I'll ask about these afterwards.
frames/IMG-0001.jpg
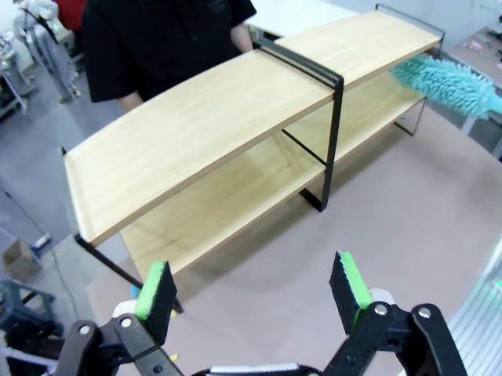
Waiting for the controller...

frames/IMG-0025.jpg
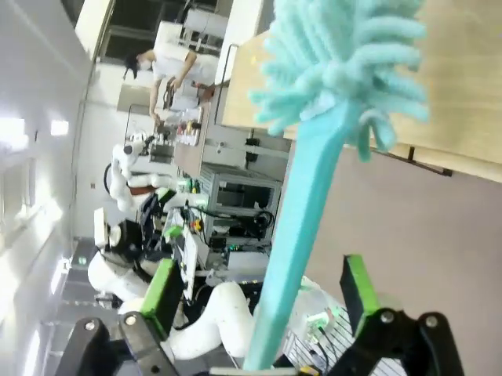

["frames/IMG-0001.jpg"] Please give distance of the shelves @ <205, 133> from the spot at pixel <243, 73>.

The distance is about 14.9cm.

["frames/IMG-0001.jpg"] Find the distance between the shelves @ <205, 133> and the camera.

37.3cm from the camera.

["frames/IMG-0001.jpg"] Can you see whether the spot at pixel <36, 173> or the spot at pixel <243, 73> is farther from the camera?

the spot at pixel <36, 173>

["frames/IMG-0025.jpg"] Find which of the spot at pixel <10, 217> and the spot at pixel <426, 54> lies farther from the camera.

The spot at pixel <10, 217> is further away.

